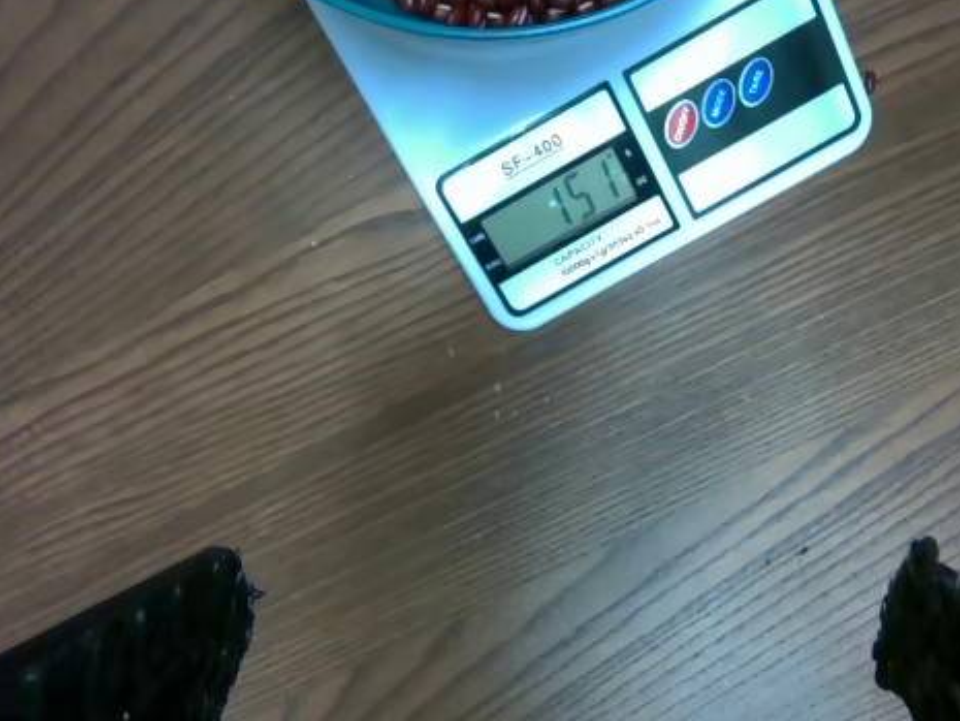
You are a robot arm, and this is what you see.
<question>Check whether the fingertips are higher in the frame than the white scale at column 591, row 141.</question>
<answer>no</answer>
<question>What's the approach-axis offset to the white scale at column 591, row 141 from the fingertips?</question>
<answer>~0.17 metres</answer>
